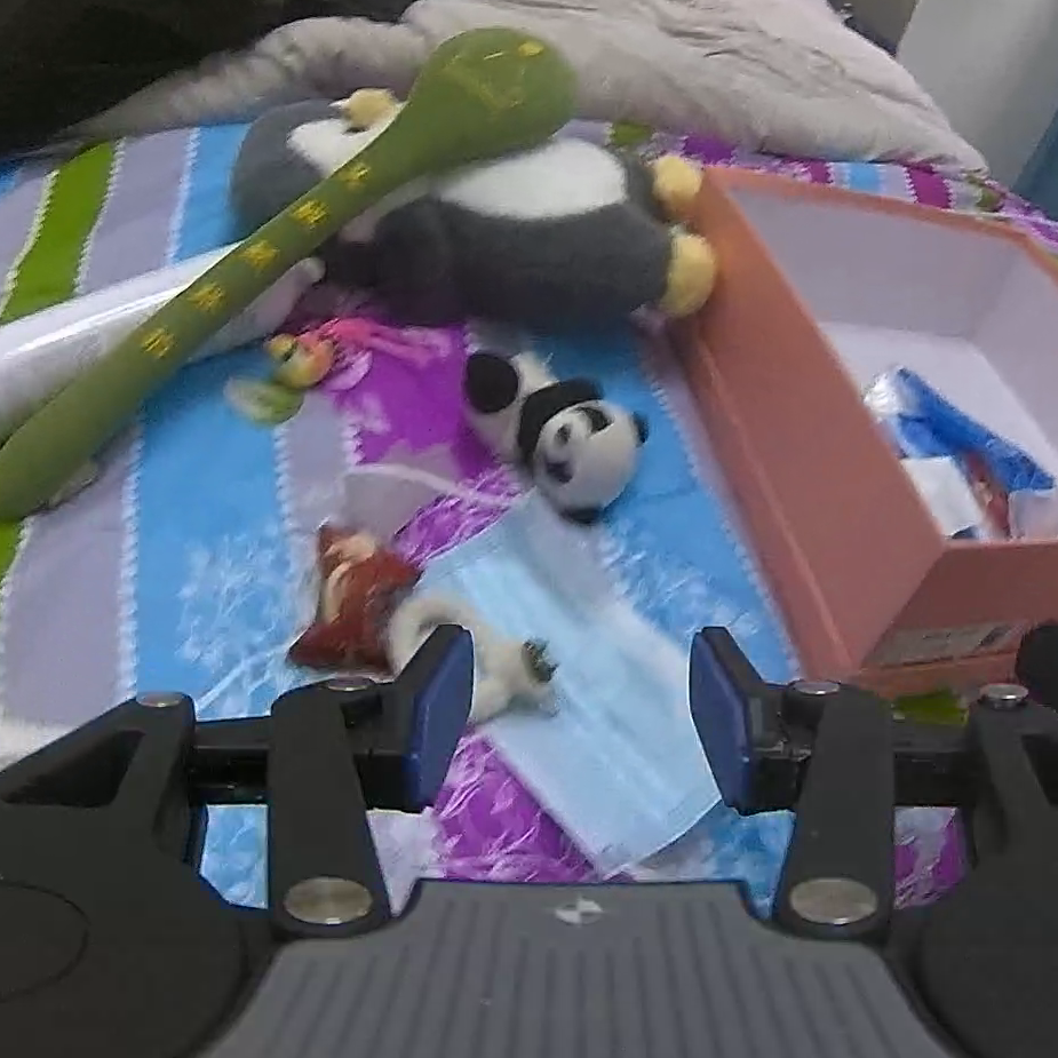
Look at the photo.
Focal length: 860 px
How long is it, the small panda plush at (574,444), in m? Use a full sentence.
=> The longest side of the small panda plush at (574,444) is approximately 0.102 meters.
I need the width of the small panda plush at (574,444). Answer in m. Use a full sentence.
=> The estimated width of the small panda plush at (574,444) is 0.054 meters.
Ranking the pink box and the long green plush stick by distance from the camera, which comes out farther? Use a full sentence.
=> In this photo, of the pink box and the long green plush stick, the more distant one is the pink box.
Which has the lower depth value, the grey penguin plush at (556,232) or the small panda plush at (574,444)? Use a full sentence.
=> Measured from the camera, the closer of the grey penguin plush at (556,232) and the small panda plush at (574,444) is the small panda plush.
